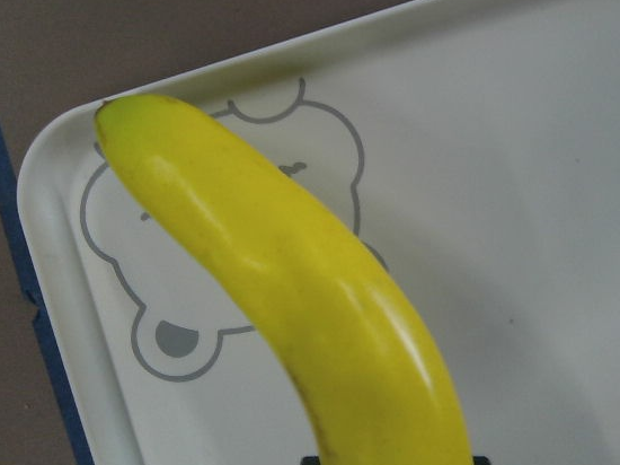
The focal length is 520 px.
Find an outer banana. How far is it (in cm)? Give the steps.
Pixel: (354, 348)
Edge pixels: (248, 315), (357, 239)
Size in the image = √((357 - 248)² + (315 - 239)²) = 133 px
Physical size ≈ 3.9 cm
Depth = focal length × physical size / size in the image = 520 × 3.9 / 133 = 15.2 cm
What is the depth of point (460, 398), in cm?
19.9
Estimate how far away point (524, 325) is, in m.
0.20
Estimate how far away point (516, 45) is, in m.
0.20
